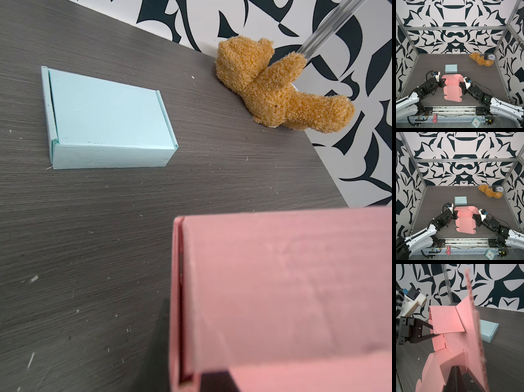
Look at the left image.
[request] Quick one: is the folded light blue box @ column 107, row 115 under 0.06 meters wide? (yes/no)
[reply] no
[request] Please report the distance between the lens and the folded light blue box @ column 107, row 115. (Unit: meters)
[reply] 0.267
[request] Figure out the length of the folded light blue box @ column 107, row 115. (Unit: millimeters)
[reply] 156
